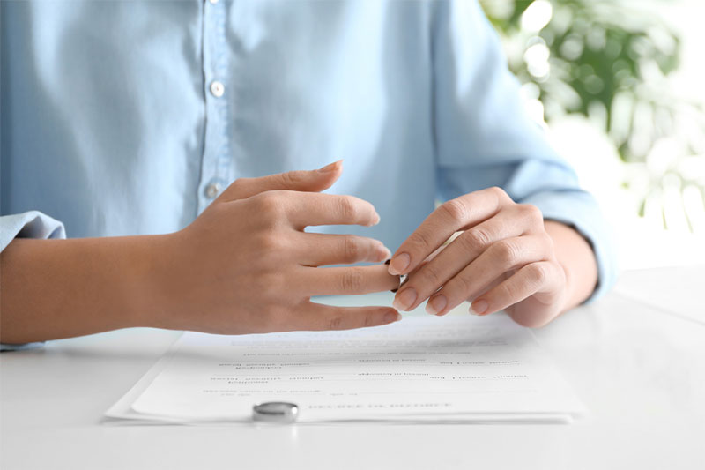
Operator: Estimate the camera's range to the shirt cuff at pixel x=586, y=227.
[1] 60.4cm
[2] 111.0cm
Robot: 1
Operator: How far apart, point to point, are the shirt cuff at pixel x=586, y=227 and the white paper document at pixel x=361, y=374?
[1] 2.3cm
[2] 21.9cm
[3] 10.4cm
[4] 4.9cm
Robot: 2
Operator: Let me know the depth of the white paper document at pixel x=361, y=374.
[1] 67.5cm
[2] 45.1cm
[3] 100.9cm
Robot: 2
